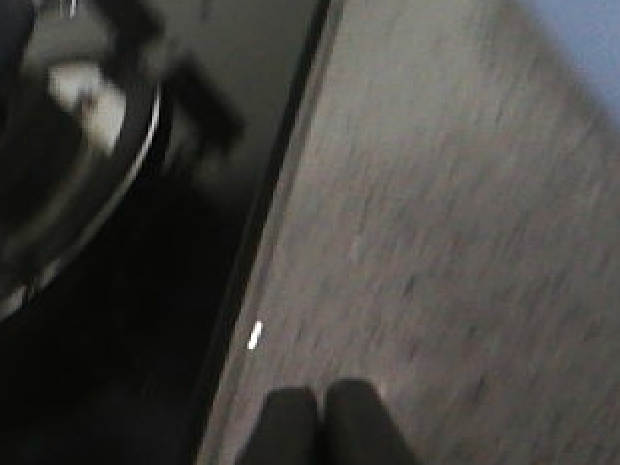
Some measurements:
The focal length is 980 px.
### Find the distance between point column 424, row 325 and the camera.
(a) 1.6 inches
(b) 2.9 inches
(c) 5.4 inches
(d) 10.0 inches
(d)

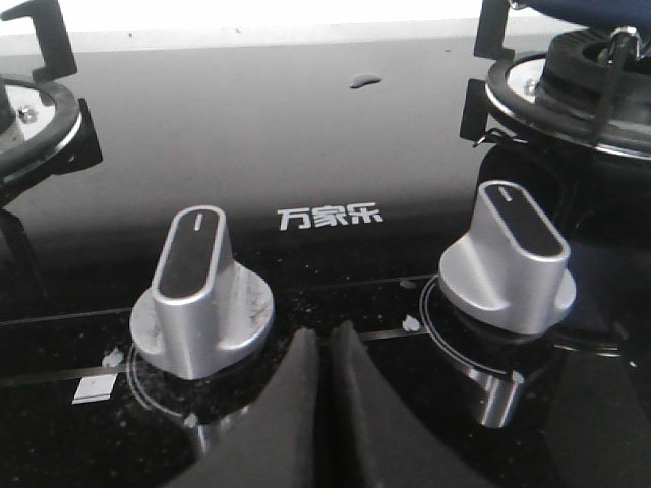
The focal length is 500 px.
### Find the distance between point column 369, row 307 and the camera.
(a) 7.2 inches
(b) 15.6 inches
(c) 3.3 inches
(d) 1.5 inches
(a)

